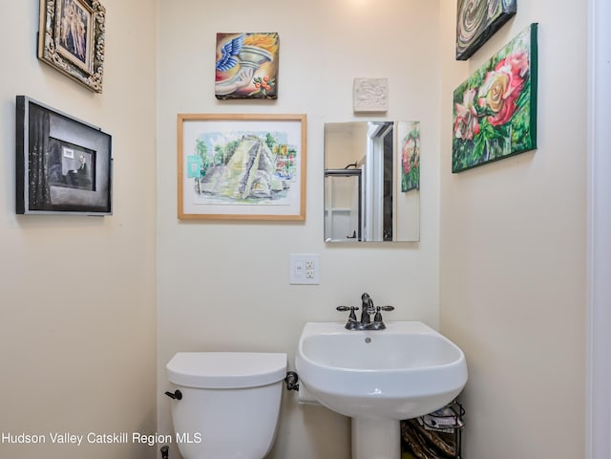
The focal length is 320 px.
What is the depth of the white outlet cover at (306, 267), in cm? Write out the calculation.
Edge pixels: (305, 253), (305, 284)
Actual span ≈ 13.5 cm
Apparent span = 284 - 253 = 31 px
Depth = focal length · actual span / apparent span = 320 · 13.5 / 31 = 139.4 cm
